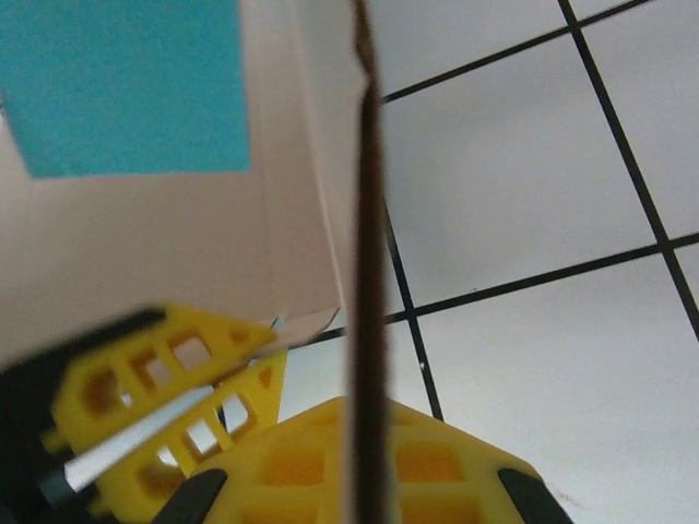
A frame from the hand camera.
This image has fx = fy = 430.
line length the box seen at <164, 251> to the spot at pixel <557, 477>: 192 mm
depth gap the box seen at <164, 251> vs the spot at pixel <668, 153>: 38 mm
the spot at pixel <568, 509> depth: 158 mm
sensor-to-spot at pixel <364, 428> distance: 77 mm
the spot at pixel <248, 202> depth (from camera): 207 mm
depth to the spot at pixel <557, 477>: 160 mm
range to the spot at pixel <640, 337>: 159 mm
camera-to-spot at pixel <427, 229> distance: 189 mm
